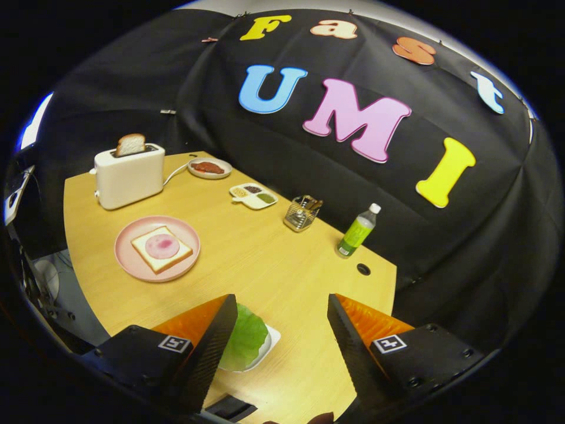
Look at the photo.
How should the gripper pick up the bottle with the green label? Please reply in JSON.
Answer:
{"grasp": "around the middle of the body", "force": "gentle but firm", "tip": "keep it upright while lifting"}
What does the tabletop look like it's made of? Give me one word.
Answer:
Wood
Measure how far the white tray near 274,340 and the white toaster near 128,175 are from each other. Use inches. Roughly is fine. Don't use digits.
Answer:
Twenty-two inches
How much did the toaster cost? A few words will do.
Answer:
Can't tell from the photo.
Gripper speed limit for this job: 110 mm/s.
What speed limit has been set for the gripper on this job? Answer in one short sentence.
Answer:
The gripper speed limit is 110 mm/s.
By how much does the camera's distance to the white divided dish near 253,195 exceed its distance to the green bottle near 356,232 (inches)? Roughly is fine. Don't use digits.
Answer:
Seven inches
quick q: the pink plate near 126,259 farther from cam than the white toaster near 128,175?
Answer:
No
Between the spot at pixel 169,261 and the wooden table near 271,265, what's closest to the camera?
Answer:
The spot at pixel 169,261
